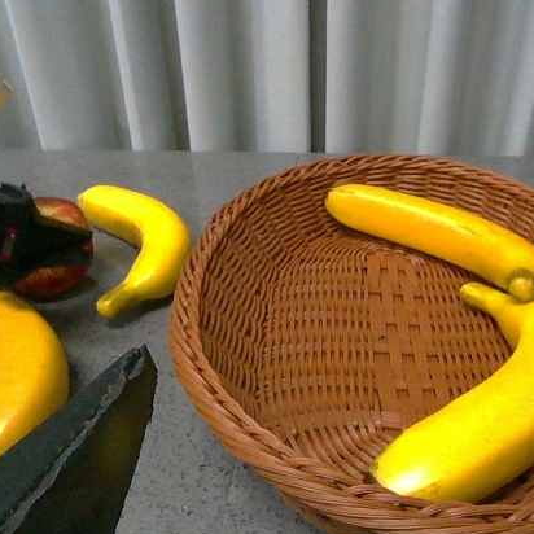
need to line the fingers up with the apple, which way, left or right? Left.
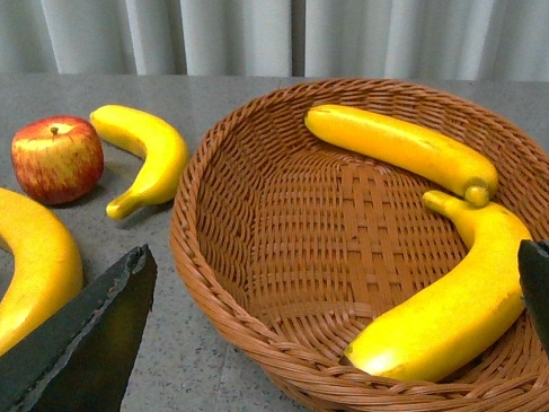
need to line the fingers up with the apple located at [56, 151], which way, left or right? Left.
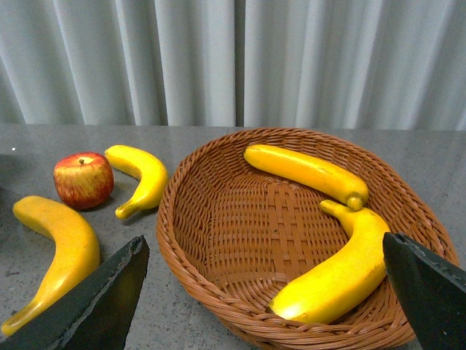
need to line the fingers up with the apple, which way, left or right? Left.
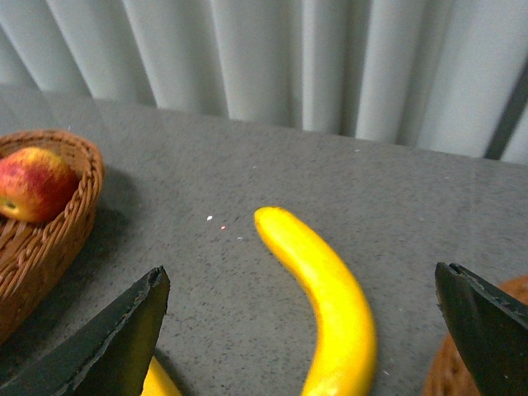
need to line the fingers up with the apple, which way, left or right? Left.
